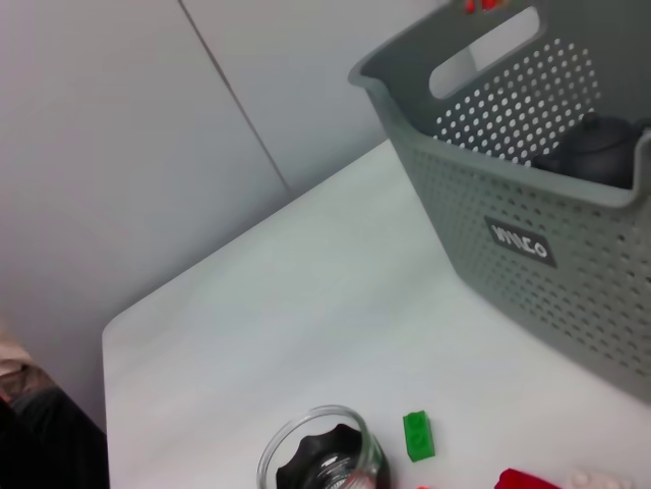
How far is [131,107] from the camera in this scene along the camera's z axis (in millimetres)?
738

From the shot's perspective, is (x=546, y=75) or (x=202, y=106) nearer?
(x=546, y=75)

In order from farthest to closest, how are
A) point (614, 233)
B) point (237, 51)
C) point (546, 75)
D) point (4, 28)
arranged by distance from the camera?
point (237, 51)
point (4, 28)
point (546, 75)
point (614, 233)

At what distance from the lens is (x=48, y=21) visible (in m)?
0.678

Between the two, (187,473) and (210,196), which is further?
(210,196)

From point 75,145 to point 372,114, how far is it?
1.270 feet

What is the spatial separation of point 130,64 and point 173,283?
10.59 inches

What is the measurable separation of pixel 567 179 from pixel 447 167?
0.112 m

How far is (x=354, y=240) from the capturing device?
0.659m

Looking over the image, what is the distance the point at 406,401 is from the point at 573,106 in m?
0.300

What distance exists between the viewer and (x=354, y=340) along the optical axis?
523 mm

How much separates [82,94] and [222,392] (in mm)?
392

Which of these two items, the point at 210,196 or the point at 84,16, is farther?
the point at 210,196

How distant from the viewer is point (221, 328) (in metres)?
0.644

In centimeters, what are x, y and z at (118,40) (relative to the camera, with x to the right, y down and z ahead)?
(-24.4, -23.6, 71.0)

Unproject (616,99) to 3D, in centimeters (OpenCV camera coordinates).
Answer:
(24.9, -12.9, 54.3)

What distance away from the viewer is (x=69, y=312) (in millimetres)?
786

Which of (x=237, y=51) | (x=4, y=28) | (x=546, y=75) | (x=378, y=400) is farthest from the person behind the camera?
(x=237, y=51)

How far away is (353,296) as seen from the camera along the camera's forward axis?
1.889 feet

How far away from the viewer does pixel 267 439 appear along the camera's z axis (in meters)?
0.478

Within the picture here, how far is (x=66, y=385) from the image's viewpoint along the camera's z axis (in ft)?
2.678

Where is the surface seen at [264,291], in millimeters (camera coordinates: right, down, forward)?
(-72, 48, 662)

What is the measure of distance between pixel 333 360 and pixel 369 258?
0.135 meters
